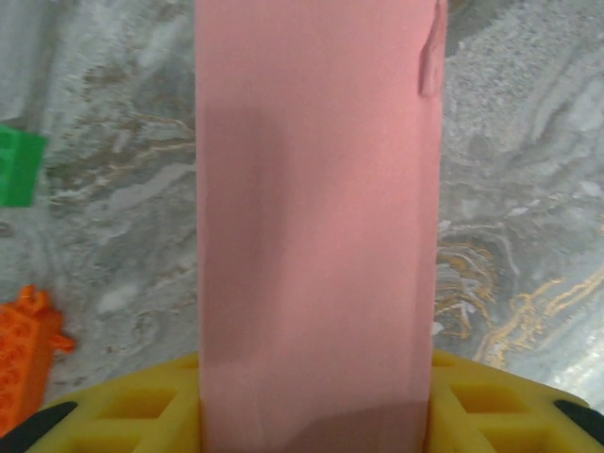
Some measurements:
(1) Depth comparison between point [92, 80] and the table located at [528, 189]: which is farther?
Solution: point [92, 80]
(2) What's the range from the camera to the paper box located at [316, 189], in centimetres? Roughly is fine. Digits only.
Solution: 6
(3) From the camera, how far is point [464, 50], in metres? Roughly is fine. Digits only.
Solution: 0.18
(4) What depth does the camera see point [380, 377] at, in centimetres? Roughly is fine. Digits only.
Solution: 7
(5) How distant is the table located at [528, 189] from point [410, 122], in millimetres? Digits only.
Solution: 141
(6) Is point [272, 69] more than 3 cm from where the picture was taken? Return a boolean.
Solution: True
